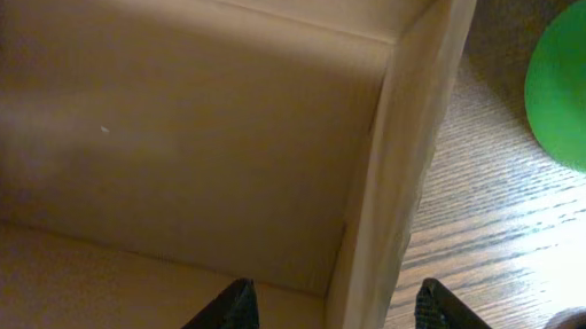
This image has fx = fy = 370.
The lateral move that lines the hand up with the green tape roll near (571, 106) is 0.088 meters right.
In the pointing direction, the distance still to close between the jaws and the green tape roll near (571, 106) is 0.066 meters.
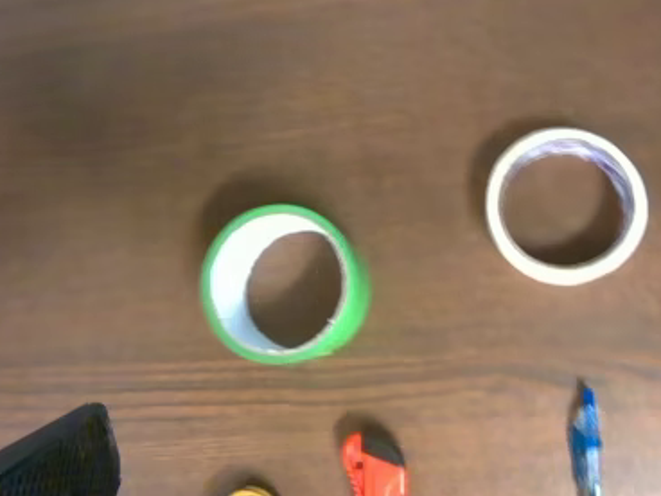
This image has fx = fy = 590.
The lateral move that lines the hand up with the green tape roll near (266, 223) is 0.080 meters left.
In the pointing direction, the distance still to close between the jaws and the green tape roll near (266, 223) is 0.242 meters.
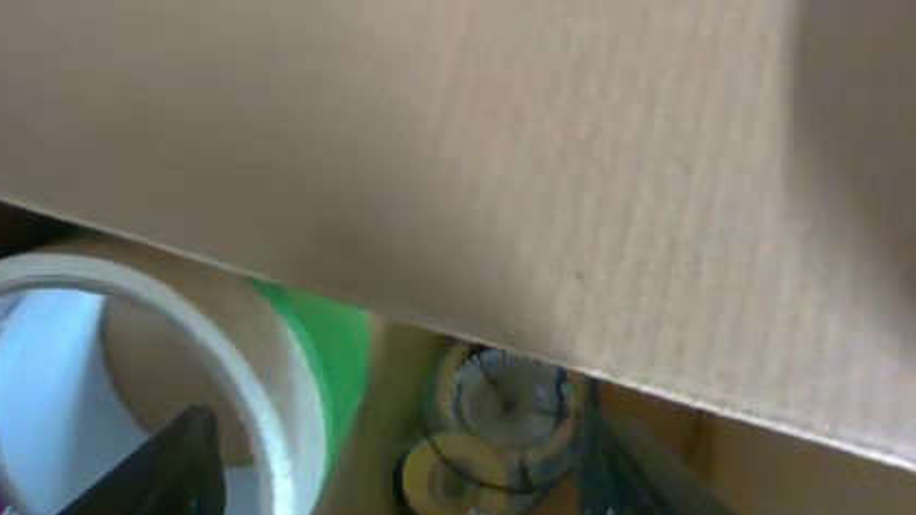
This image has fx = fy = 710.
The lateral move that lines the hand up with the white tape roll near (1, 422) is 0.101 meters left.
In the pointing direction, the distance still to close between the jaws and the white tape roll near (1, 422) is 0.062 meters.
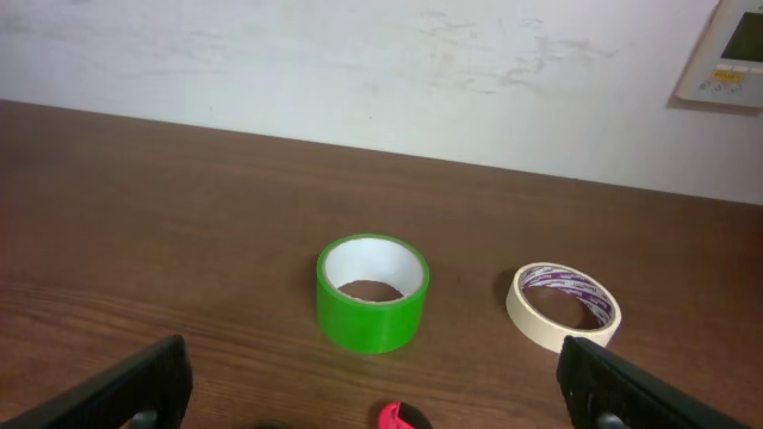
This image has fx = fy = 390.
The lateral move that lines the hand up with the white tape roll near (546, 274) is 0.162 meters right.
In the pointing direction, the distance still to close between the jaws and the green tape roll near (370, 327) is 0.150 meters.
